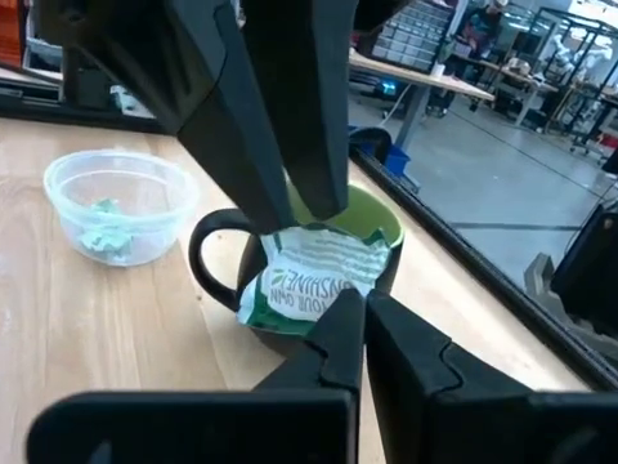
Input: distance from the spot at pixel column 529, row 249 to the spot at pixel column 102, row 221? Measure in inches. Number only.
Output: 109.4
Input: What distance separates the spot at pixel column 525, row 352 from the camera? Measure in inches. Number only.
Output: 14.3
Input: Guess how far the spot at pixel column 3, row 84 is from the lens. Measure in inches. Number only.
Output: 18.7
